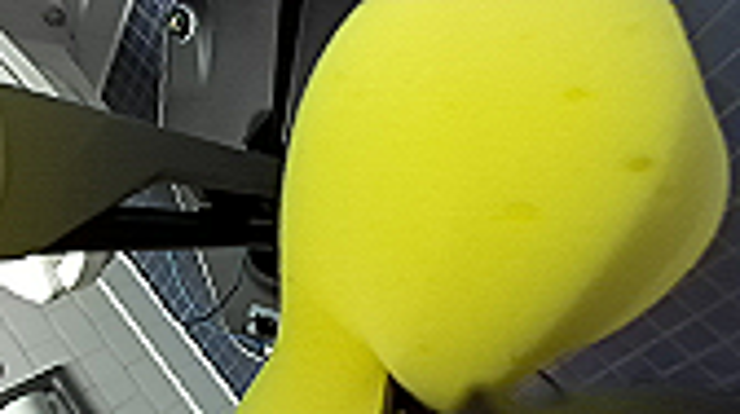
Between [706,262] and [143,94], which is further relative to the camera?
[143,94]

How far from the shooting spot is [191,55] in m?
0.596

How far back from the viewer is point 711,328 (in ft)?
1.851

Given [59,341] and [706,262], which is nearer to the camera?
[706,262]

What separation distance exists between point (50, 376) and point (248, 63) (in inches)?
35.04

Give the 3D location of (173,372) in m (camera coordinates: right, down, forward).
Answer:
(-0.529, 0.461, 1.091)

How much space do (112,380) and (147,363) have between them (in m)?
0.099

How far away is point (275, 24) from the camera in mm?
531

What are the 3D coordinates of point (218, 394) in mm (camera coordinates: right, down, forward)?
(-415, 539, 1123)

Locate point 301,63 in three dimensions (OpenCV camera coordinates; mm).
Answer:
(-85, -216, 564)

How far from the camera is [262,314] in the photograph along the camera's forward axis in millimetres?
571

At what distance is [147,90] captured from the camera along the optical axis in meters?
1.059

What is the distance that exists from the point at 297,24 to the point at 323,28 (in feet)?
0.146

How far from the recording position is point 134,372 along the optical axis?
1029 millimetres

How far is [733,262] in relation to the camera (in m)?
0.553

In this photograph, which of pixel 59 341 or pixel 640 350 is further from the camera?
pixel 59 341

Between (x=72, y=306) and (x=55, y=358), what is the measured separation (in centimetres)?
15.1

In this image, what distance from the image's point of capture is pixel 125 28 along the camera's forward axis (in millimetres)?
1048

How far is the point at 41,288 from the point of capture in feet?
2.016

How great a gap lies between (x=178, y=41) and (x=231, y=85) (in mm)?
121

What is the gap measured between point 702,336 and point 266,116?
0.723m
